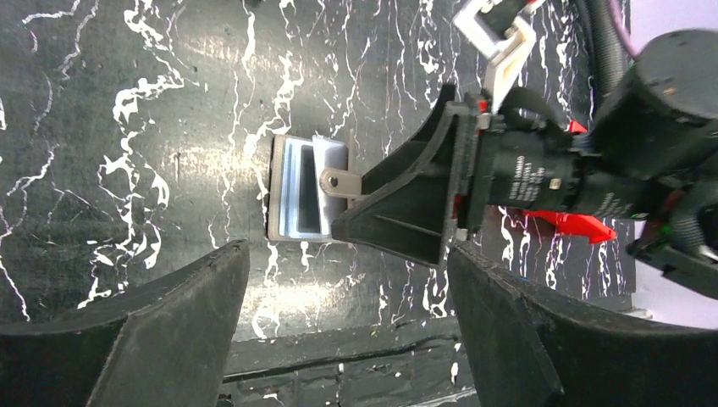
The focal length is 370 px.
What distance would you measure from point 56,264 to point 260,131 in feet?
0.64

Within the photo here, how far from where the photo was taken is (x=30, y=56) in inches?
10.70

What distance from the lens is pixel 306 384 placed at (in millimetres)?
372

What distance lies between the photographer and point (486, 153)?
8.69 inches

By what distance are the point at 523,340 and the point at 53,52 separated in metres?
0.36

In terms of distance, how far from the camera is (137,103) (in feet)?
1.00

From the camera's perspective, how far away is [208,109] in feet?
1.09

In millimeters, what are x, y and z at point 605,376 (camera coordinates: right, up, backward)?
(40, -27, -57)

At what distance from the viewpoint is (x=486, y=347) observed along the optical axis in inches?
4.21

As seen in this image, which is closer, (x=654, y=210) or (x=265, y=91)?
(x=654, y=210)

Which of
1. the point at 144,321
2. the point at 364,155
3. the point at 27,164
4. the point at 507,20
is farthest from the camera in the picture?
the point at 364,155

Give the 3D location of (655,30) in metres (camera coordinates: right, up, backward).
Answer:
(0.606, 0.351, -0.722)

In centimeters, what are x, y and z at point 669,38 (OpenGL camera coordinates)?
(15.0, 8.0, -17.1)

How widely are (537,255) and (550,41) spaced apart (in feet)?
1.15

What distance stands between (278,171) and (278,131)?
41mm

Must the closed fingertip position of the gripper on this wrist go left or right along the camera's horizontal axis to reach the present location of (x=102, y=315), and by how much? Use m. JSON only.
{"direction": "left", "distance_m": 0.049}

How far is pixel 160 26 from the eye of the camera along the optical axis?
31.5 cm

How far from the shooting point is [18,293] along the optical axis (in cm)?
26.3

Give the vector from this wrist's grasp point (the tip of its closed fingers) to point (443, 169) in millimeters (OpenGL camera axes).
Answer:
(54, 39, -61)

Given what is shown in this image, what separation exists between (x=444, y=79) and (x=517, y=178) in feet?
0.94

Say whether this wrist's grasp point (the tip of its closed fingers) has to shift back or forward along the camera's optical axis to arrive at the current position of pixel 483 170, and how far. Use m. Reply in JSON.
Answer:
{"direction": "forward", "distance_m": 0.076}

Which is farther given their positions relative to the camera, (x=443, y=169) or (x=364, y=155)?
(x=364, y=155)

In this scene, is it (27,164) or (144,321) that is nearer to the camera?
(144,321)

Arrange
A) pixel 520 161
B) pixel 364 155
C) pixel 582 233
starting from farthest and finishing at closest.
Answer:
pixel 582 233 > pixel 364 155 > pixel 520 161

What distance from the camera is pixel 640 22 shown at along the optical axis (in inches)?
29.28

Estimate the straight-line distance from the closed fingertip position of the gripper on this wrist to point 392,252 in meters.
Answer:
0.10

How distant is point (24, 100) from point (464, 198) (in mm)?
328
